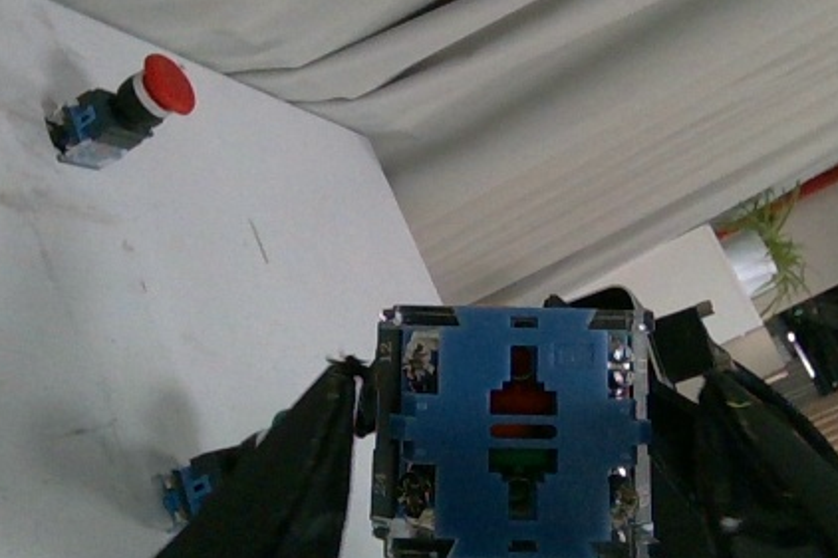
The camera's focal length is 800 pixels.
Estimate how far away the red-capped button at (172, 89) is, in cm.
43.6
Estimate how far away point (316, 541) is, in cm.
8.2
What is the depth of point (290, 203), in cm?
72.5
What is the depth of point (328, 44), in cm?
69.6
